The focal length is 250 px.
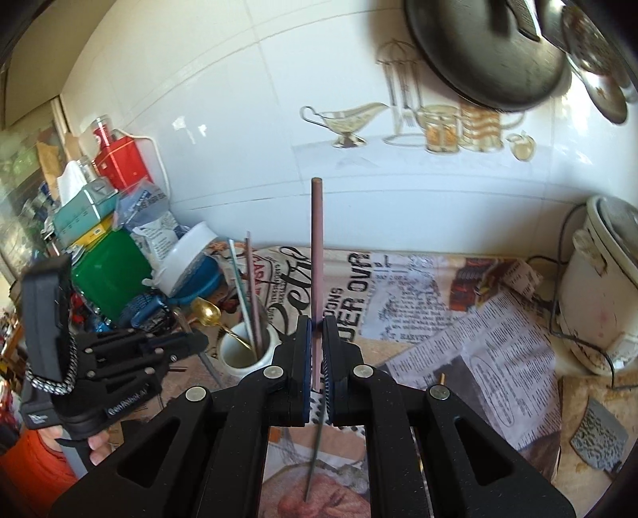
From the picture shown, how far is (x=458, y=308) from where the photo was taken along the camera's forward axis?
368 mm

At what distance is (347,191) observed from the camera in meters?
0.405

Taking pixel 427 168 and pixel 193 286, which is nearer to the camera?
pixel 427 168

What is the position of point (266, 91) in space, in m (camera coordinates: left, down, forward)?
(0.072, -0.274, 0.319)

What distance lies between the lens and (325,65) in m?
0.267

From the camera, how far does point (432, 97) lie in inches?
9.89

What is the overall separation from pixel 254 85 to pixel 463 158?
0.347 meters

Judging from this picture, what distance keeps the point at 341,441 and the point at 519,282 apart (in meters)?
0.391

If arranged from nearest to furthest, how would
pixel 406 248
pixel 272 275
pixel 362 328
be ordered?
pixel 362 328, pixel 406 248, pixel 272 275

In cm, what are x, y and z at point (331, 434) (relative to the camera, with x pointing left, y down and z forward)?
(-2.6, 23.2, 27.5)

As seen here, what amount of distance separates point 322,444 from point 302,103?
492 millimetres

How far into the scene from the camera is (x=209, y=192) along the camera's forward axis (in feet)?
1.665

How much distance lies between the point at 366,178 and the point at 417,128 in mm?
120

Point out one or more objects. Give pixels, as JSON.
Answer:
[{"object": "cleaver", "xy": [598, 438]}, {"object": "pinkish-brown chopstick", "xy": [316, 259]}, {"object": "rice cooker", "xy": [601, 302]}]

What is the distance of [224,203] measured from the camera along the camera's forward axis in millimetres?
515

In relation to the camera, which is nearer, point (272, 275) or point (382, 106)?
point (382, 106)

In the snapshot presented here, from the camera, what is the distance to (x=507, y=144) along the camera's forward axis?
244 mm

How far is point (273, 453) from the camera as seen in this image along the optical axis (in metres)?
0.267
